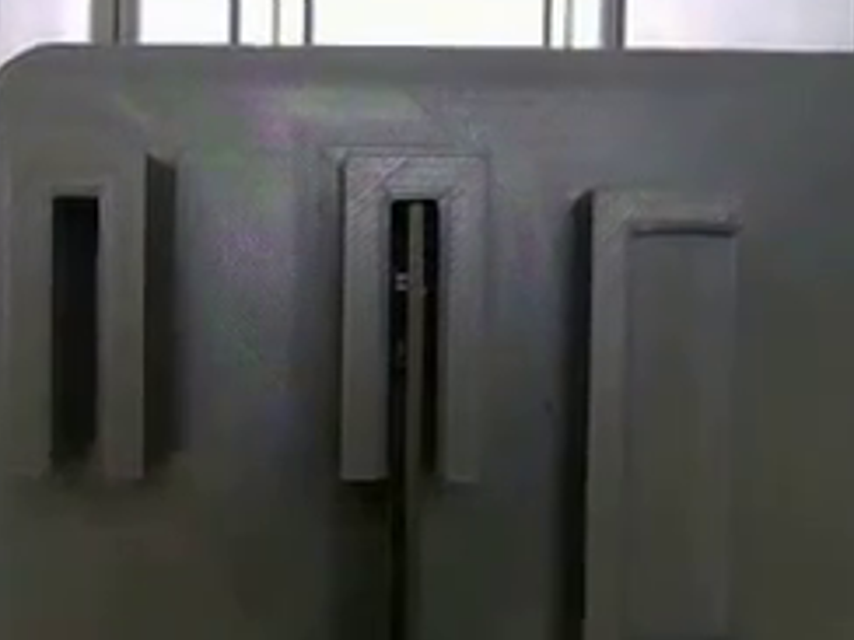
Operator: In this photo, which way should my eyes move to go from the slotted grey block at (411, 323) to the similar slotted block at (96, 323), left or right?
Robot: left
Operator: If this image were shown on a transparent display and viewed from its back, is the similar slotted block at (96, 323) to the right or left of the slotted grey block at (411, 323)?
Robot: right
